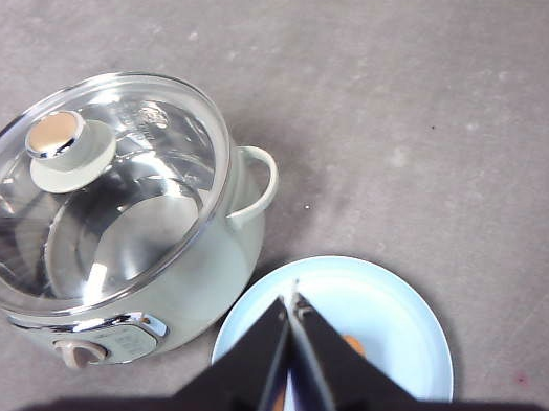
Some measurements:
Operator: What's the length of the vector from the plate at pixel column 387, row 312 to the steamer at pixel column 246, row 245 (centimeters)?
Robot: 14.0
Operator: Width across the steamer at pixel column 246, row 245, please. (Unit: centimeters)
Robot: 26.1
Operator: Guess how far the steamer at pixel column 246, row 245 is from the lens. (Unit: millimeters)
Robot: 413
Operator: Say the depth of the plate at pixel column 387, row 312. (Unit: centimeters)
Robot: 42.5
